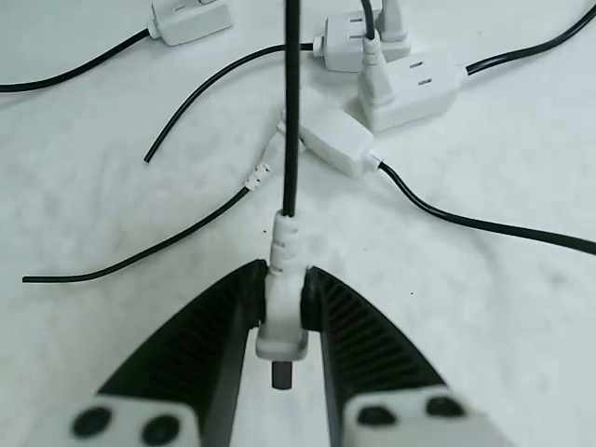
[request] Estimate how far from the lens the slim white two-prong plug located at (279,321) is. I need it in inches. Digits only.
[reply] 5.2
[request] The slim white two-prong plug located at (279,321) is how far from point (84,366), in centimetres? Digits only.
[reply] 13.9
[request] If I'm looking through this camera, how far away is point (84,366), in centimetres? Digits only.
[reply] 21.6
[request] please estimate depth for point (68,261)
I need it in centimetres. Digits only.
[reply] 23.9
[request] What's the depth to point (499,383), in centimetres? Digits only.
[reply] 18.1
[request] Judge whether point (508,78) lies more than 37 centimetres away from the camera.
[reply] no
